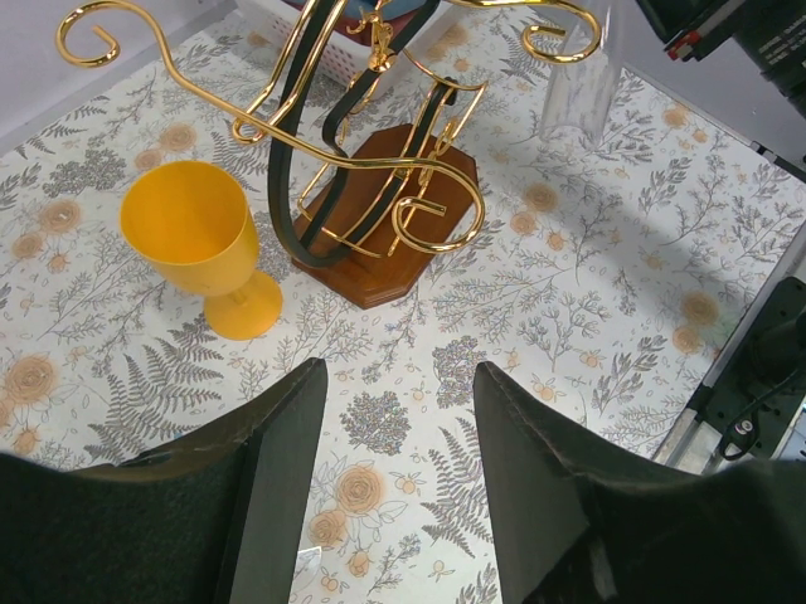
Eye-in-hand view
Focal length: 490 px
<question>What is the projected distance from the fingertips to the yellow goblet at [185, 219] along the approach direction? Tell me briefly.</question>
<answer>Estimated 21.0 centimeters.</answer>
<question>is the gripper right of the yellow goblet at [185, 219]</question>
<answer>yes</answer>
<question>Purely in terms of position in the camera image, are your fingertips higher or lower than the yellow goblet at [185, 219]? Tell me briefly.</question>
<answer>The fingertips are lower in the camera image.</answer>
